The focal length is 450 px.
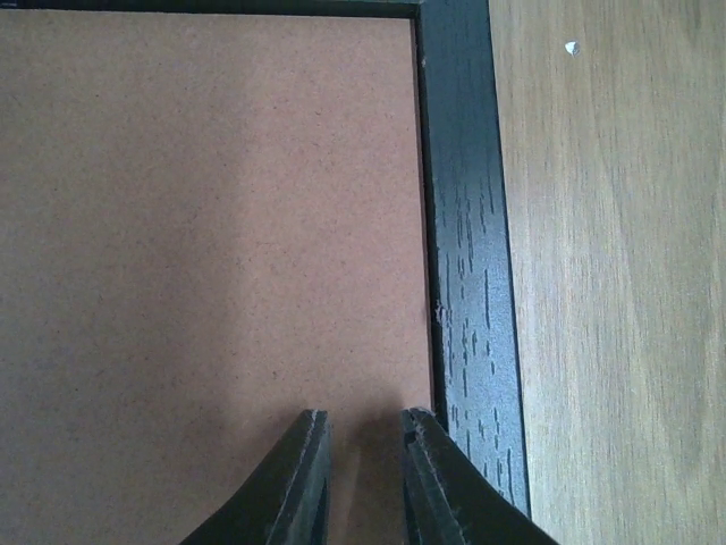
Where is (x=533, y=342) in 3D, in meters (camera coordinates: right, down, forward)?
(0.048, 0.018, 0.123)

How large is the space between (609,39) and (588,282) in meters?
0.08

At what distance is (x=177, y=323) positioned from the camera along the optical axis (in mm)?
113

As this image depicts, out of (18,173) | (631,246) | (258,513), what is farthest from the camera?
(631,246)

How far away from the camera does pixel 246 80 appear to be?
0.388 feet

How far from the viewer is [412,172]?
120mm

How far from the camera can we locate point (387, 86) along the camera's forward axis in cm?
12.1

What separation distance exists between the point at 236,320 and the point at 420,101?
0.08 meters

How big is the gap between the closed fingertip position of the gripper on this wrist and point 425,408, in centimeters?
1.9

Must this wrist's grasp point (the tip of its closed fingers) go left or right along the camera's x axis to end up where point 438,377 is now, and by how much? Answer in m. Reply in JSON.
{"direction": "right", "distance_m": 0.018}

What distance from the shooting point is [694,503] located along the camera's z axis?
12.2 cm

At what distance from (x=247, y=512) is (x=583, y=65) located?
0.494ft

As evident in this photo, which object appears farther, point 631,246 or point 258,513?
point 631,246

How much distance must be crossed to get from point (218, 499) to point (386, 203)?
0.281 ft

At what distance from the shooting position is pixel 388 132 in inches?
4.74

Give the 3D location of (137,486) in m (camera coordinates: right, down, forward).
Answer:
(-0.053, 0.050, 0.105)

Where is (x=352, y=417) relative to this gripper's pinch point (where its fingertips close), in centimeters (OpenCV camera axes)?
(-0.3, 0.0, 1.4)

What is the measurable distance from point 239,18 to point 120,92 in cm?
3.7

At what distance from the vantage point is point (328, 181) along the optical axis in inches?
4.70

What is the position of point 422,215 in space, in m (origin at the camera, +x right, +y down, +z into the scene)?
(0.017, -0.017, 0.120)

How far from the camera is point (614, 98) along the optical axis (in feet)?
0.45

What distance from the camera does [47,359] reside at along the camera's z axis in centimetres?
10.7

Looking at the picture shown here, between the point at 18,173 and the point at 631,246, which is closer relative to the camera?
the point at 18,173

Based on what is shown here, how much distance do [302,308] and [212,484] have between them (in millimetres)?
48

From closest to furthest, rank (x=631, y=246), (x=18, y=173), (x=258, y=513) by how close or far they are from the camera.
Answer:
(x=258, y=513), (x=18, y=173), (x=631, y=246)

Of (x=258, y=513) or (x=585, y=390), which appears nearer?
(x=258, y=513)

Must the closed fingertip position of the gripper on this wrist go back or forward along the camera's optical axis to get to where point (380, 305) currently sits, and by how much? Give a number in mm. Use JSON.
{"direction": "forward", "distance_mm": 20}
